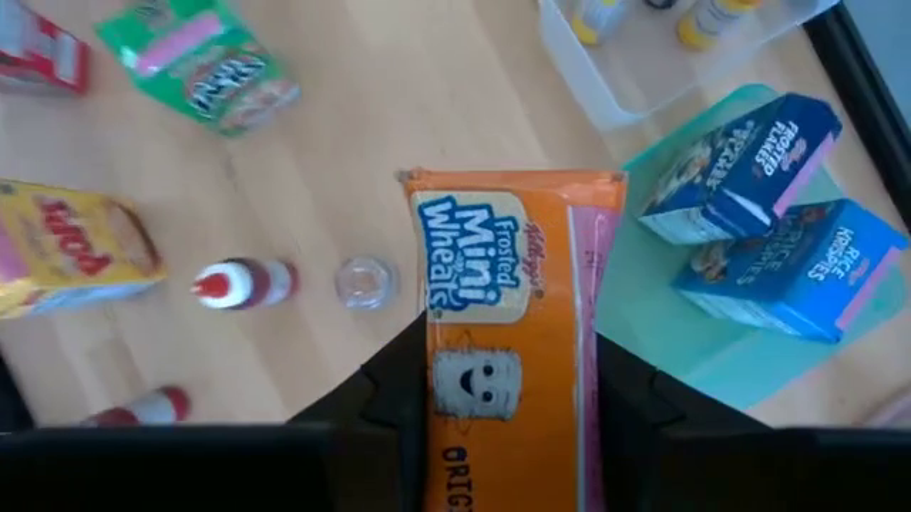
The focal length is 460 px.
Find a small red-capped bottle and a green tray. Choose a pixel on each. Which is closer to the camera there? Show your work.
Small red-capped bottle: at (242, 283), depth ≈ 28.5 cm
Green tray: at (735, 360), depth ≈ 37.4 cm
Depths: 28.5 < 37.4
Answer: small red-capped bottle
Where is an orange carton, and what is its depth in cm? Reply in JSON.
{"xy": [77, 251], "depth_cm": 29.7}
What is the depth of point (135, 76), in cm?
25.9
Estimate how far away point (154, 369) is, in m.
0.37
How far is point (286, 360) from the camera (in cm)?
37.4
